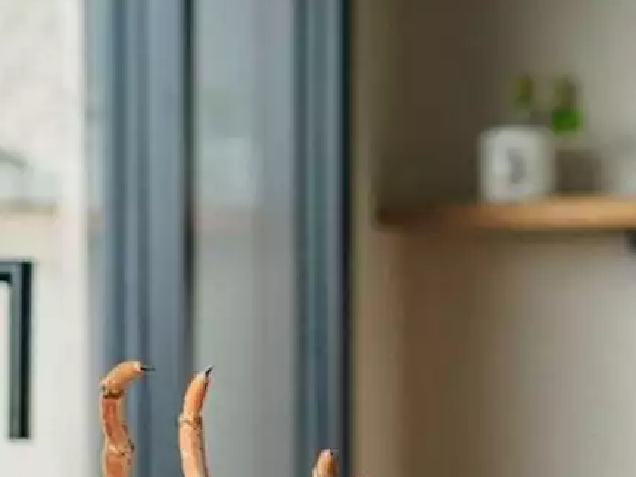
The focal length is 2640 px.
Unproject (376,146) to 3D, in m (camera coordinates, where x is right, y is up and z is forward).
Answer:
(0.07, 0.11, 3.17)

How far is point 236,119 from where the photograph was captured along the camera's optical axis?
9.44 ft

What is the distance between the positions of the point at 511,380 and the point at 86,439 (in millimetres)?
808

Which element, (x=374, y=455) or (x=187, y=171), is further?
(x=374, y=455)

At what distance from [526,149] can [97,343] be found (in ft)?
2.22

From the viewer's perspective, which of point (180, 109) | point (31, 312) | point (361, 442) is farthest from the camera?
point (361, 442)

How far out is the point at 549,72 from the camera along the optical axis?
316 centimetres

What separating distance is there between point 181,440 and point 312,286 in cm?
156

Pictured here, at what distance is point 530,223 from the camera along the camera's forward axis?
3031 millimetres

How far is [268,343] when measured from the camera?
2.91m

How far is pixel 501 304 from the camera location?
3.19 m

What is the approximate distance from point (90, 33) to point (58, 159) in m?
0.17

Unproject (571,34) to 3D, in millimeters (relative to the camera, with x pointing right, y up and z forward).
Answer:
(304, 244, 3159)

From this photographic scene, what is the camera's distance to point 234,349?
2.84m

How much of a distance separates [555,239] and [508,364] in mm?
162

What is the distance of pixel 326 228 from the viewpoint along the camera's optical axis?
9.78ft

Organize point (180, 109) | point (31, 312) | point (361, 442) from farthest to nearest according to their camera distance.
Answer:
point (361, 442), point (180, 109), point (31, 312)

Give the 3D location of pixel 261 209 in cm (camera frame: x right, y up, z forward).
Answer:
(-6, 3, 291)

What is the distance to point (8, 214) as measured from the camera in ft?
7.86

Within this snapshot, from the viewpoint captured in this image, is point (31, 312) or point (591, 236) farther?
point (591, 236)

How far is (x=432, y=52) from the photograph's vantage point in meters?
3.21

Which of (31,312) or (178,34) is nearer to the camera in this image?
(31,312)

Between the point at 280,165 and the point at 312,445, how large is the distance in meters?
0.32
